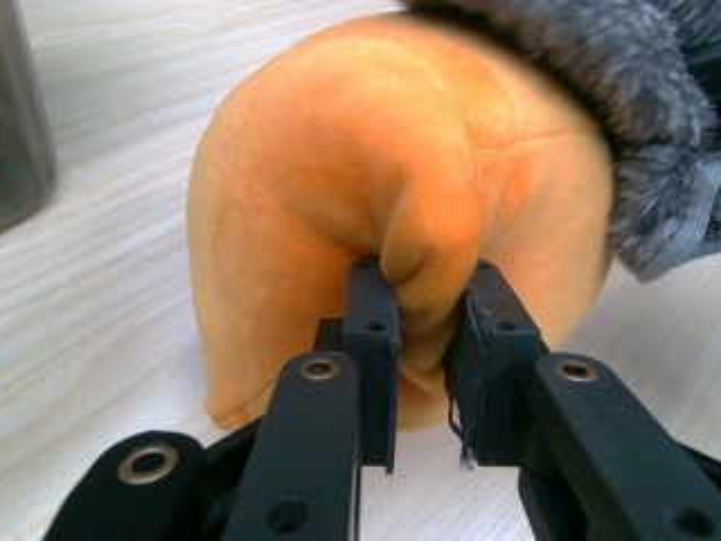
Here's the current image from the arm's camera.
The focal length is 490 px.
(1) Please report the distance between the lens and the orange cloth near (352,170).
Solution: 82 millimeters.
(2) What's the camera's distance to the surface at (109,289)?
Solution: 180 millimeters.
(3) Where along the depth axis is the surface at (107,100), counting from the camera?
Solution: 232 millimeters.
(4) In this picture, how far from the camera is the surface at (384,125)?
Solution: 88 millimeters.
